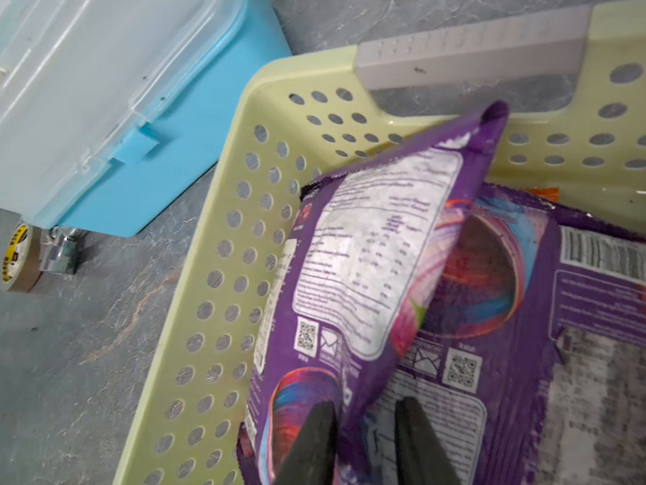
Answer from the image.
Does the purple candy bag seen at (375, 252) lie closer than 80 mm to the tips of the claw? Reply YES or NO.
YES
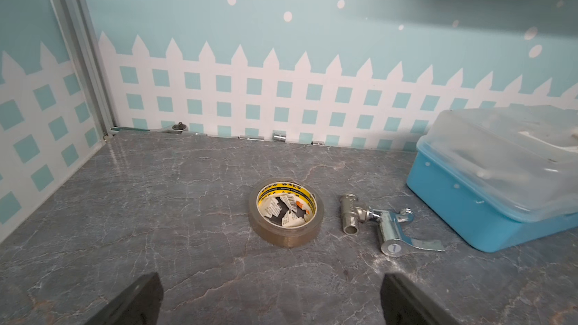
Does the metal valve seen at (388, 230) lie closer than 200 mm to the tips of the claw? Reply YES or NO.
NO
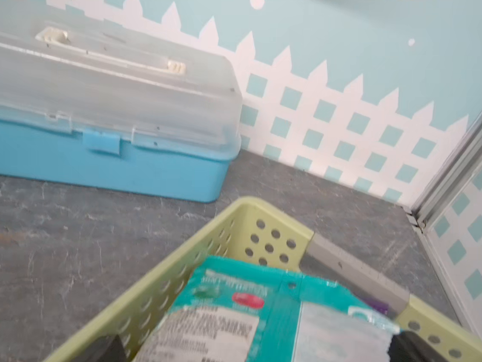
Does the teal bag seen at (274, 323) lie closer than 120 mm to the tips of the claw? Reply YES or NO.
YES
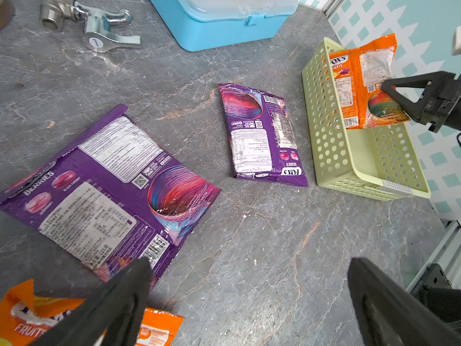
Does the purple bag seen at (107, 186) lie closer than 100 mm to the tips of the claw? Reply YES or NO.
NO
